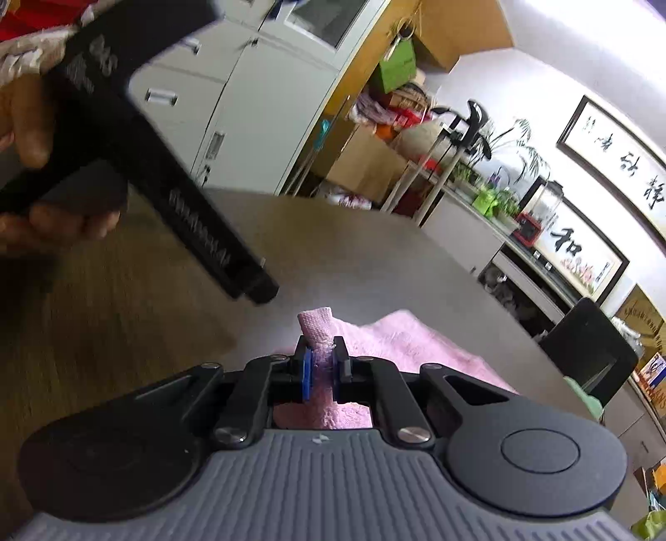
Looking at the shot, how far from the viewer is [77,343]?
0.123 metres

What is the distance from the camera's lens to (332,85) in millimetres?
1071

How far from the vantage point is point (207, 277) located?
21.9cm

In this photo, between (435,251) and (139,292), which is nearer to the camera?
(139,292)

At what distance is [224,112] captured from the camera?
91.6cm

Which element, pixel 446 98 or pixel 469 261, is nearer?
pixel 469 261

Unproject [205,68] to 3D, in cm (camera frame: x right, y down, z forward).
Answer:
(-36.6, -63.1, 75.6)

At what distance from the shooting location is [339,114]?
1.705m

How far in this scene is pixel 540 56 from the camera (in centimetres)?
141.8

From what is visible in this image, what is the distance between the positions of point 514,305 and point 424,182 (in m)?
0.861

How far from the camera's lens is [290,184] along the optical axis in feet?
4.702

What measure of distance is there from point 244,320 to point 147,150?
0.136 metres

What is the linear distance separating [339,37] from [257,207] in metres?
1.011

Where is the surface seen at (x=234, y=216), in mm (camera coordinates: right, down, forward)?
(-92, -58, 308)

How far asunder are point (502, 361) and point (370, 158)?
4.644 ft

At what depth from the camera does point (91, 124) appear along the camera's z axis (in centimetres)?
8.6

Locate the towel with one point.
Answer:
(416, 346)

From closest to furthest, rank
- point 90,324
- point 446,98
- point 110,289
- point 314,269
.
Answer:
1. point 90,324
2. point 110,289
3. point 314,269
4. point 446,98
